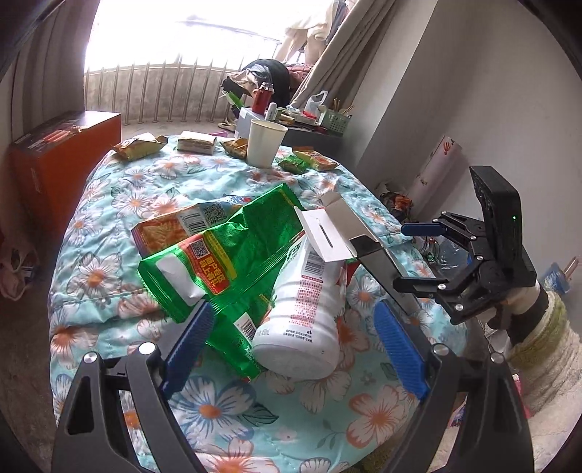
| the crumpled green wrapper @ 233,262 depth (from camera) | 8.2 in |
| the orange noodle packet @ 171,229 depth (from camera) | 8.2 in |
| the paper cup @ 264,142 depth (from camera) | 14.5 in |
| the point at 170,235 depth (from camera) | 8.1 in |
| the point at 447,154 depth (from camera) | 44.9 in |
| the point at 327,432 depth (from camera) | 5.5 in |
